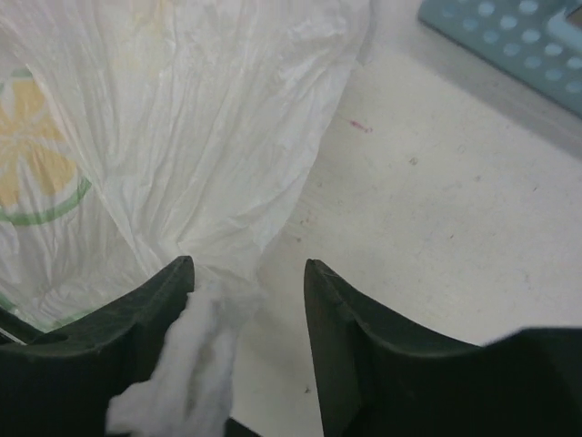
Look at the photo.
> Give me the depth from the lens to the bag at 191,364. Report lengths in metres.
0.099
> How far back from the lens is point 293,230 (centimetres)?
24.8
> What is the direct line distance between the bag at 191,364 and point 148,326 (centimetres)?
2.2
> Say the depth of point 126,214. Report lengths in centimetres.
21.2
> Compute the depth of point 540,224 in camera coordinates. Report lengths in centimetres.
26.6
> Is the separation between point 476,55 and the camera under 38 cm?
Yes.
